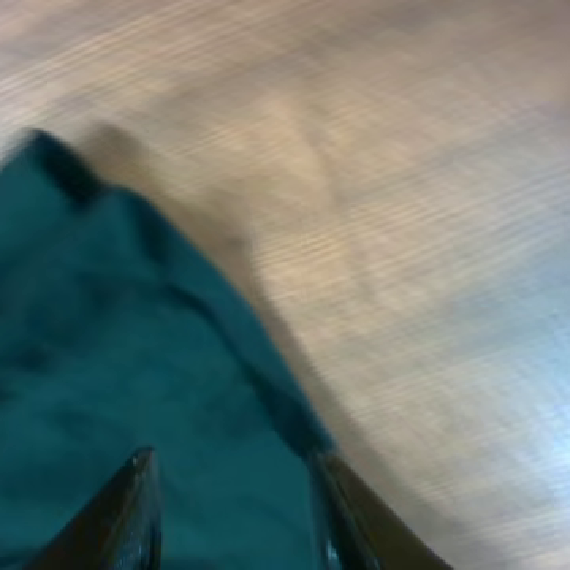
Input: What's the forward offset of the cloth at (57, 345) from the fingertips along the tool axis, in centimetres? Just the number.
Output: 11.3
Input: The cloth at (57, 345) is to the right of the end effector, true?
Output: no
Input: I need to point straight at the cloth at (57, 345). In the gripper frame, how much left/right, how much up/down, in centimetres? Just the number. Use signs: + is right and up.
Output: -7.9, -4.2
